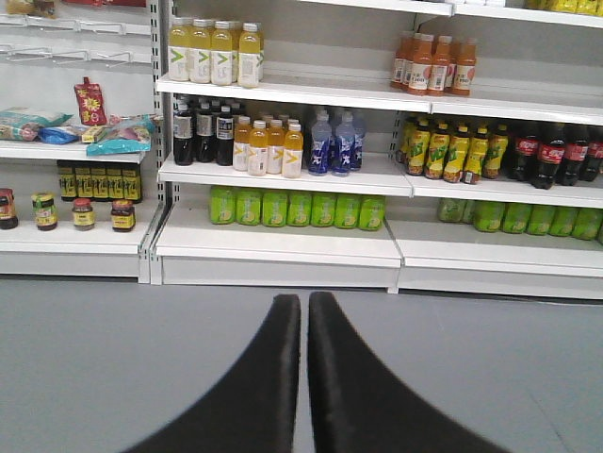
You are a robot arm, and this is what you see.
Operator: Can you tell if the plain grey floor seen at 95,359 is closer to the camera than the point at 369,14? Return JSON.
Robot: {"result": true}
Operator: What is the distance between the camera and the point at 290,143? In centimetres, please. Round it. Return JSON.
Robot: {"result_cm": 158}
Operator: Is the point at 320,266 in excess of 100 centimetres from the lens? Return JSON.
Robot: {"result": true}
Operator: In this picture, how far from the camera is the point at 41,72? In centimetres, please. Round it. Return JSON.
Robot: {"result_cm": 176}
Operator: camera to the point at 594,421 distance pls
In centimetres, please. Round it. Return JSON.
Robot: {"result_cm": 130}
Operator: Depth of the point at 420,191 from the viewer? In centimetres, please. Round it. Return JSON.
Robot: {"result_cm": 166}
